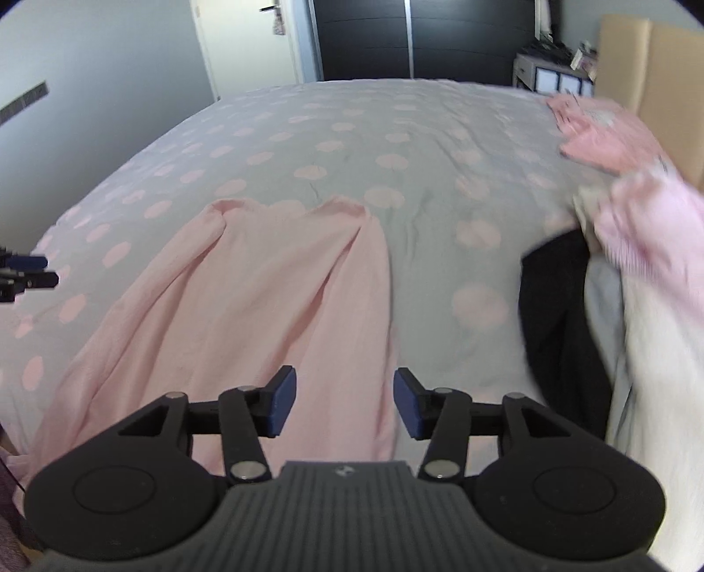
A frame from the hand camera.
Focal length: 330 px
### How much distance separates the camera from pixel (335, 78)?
The camera is 210.6 cm from pixel (335, 78).

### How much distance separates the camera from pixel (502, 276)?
The camera is 40.3 cm from pixel (502, 276).

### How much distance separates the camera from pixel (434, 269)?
The camera is 42.3 cm from pixel (434, 269).

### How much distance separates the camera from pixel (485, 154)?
The camera is 65.7 cm from pixel (485, 154).

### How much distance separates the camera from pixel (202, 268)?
The camera is 47.3 cm from pixel (202, 268).

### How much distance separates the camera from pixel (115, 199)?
The camera is 74.1 cm from pixel (115, 199).

